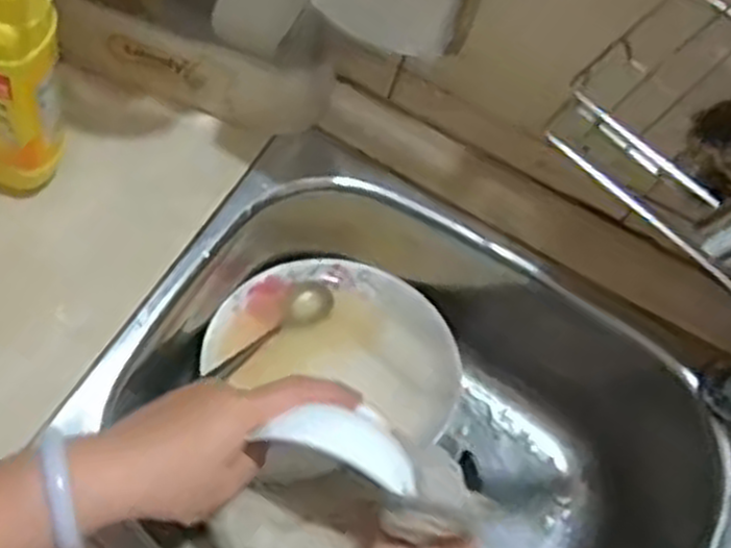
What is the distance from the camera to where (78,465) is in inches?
15.97

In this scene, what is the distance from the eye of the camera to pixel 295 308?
2.445ft

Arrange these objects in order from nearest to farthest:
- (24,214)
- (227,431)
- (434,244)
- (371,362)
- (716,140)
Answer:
(227,431), (716,140), (24,214), (371,362), (434,244)

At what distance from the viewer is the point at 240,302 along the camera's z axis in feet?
2.421

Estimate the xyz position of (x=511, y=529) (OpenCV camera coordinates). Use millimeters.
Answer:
(110, 212, 736)

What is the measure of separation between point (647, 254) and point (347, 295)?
0.757 feet

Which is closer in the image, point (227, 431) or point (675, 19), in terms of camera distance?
point (227, 431)

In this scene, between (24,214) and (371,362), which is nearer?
(24,214)

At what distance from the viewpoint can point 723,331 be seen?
0.657 metres

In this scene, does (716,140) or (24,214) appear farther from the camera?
(24,214)

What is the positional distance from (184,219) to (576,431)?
429 millimetres

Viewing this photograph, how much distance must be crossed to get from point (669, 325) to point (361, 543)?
1.041 ft

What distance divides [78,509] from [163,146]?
0.336m

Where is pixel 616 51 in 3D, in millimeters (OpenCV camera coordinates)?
(141, -134, 555)

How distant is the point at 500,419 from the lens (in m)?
0.781

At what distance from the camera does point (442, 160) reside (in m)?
0.695

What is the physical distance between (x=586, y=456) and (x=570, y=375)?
78 millimetres

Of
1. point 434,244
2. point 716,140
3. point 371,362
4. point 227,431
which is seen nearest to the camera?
point 227,431

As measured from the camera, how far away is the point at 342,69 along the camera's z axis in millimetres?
665

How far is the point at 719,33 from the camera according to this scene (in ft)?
1.771

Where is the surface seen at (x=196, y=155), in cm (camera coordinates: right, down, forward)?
(-13.9, -9.7, 66.1)

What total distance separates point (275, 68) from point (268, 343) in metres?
0.243

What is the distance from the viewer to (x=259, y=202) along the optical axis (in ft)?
2.159
